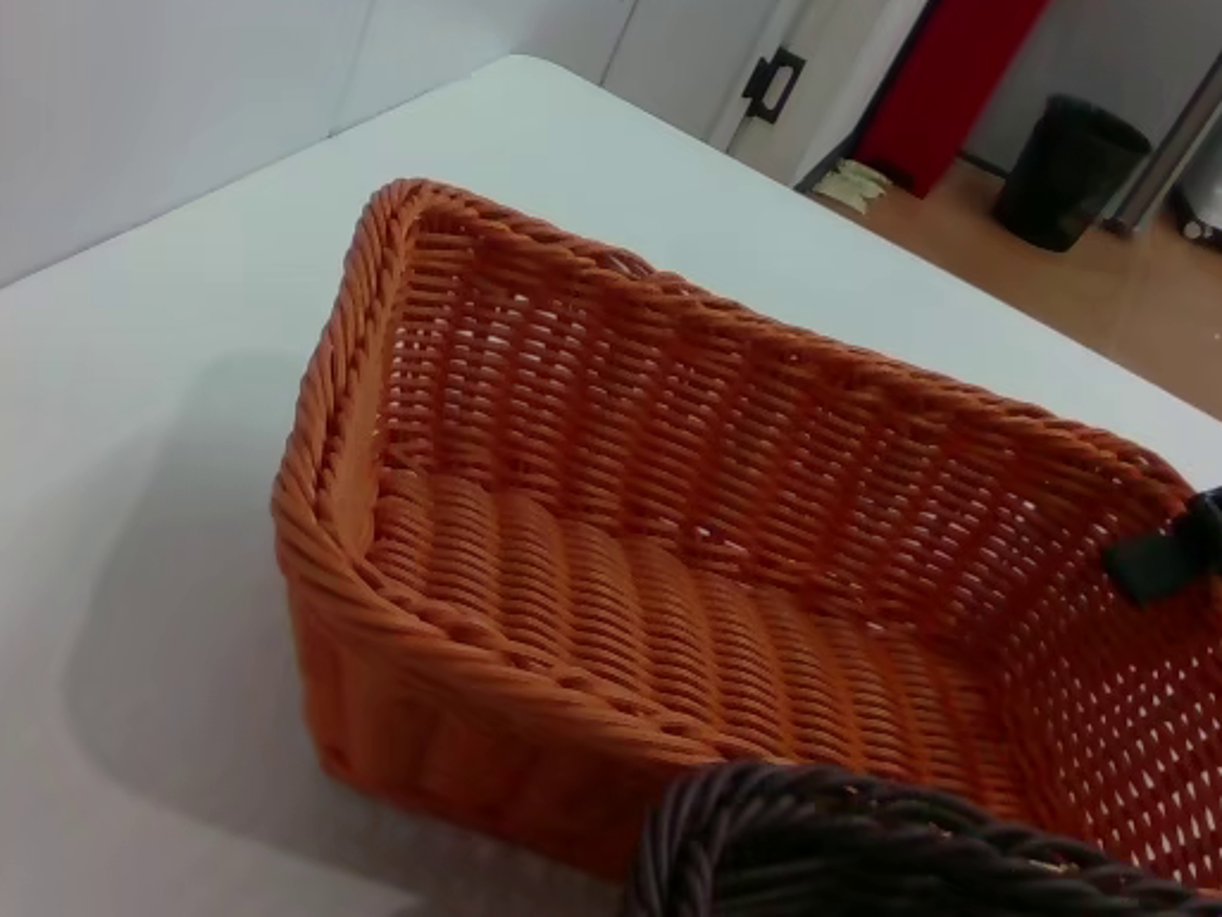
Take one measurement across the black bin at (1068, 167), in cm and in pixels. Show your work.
Physical size ≈ 33.6 cm
Edge pixels: (1035, 246), (1106, 112)
Size in pixels = sqrt((1106 - 1035)^2 + (246 - 112)^2) = 152 px
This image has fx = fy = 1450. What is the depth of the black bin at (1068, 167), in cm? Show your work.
Depth = focal length * physical size / size in pixels = 1450 * 33.6 / 152 = 320.5 cm
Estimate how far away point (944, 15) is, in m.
3.215
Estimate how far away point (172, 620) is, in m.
0.409
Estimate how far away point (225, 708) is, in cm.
39.0
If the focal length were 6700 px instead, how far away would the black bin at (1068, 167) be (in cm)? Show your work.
Depth = focal length * physical size / size in pixels = 6700 * 33.6 / 152 = 1481.1 cm
